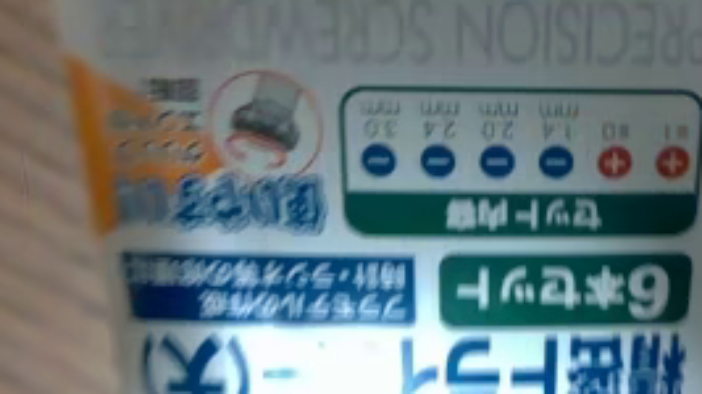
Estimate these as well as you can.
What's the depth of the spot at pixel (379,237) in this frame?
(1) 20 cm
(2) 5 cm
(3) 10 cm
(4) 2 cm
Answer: 3
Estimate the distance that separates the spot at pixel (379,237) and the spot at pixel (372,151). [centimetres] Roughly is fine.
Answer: 1 cm
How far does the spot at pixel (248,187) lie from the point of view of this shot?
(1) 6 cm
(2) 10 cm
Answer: 2
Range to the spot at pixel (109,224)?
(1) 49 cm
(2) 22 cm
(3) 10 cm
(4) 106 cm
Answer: 3
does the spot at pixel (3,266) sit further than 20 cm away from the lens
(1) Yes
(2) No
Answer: 2
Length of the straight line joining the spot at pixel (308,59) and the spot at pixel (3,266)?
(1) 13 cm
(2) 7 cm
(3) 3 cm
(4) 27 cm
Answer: 2
